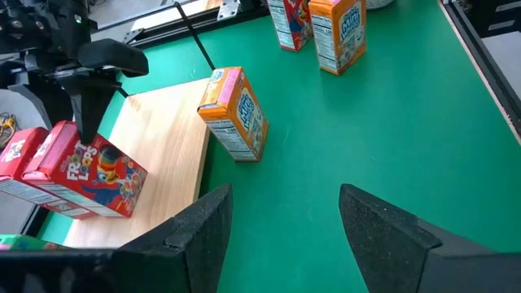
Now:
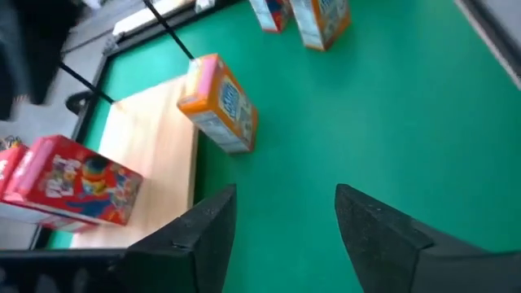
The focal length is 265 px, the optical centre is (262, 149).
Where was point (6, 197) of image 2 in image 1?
[24, 175]
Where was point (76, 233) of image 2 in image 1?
[77, 220]
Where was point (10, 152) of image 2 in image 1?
[29, 132]
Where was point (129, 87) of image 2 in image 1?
[142, 83]
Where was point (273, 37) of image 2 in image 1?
[289, 55]
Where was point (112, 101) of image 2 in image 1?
[127, 95]
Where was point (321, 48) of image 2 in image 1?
[335, 72]
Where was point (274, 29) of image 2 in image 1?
[292, 48]
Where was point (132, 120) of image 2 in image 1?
[144, 115]
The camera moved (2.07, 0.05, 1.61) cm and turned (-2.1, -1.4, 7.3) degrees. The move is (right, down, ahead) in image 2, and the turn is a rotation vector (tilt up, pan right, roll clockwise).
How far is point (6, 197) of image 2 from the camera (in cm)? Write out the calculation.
Match in image 1: (24, 175)
Lens distortion: small
With the camera's turn undone = (24, 175) rotated by (2.1, 1.4, -7.3) degrees = (41, 194)
Parallax in x = 41 - 6 = 35 px
Pixels from centre = 41 - 262 = -221 px
Depth = (focal length · move right - pixels from centre · move ahead) / parallax = (265 · 2.07 - (-221) · 1.61) / 35 = (548.55 - (-355.81)) / 35 = 904.36 / 35 = 25.8 cm
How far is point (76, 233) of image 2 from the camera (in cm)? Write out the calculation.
Match in image 1: (77, 220)
Lens distortion: small
With the camera's turn undone = (77, 220) rotated by (2.1, 1.4, -7.3) degrees = (98, 230)
Parallax in x = 98 - 76 = 22 px
Pixels from centre = 98 - 262 = -164 px
Depth = (focal length · move right - pixels from centre · move ahead) / parallax = (265 · 2.07 - (-164) · 1.61) / 22 = (548.55 - (-264.04)) / 22 = 812.59 / 22 = 36.9 cm
